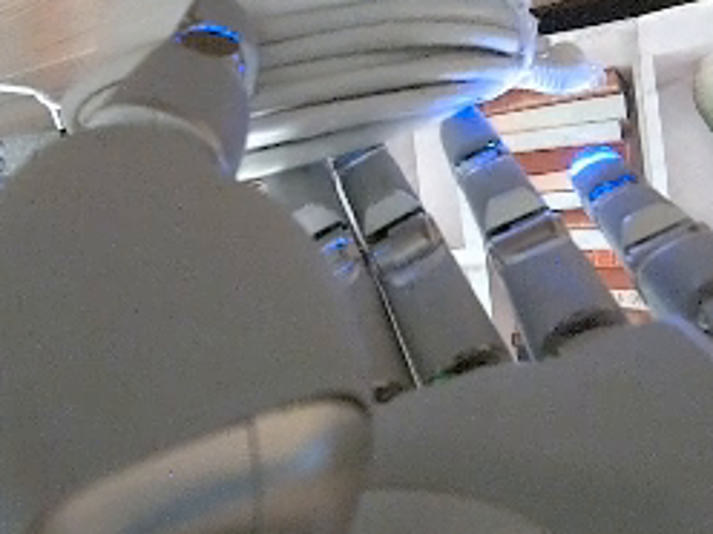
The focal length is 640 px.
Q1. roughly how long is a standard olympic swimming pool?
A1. an olympic swimming pool is 50 metres long.

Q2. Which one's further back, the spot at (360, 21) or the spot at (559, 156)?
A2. The spot at (559, 156).

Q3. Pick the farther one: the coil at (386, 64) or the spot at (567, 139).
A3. The spot at (567, 139).

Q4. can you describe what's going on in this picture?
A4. a grey robot hand with blue lights near its fingertips is reaching over a bundle of pale, looped material that looks like coiled cable. behind the fingers there's a white container or frame with reddish-brown and white striped things in it. a bit of wood-like surface shows in the top left corner.

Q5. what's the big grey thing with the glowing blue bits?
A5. a robot hand

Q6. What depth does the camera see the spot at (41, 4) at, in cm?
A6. Around 32 centimetres.

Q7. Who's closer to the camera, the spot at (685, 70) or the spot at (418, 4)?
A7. The spot at (418, 4).

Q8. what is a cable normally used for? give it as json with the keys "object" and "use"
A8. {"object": "cable", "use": "carrying power or data between devices"}

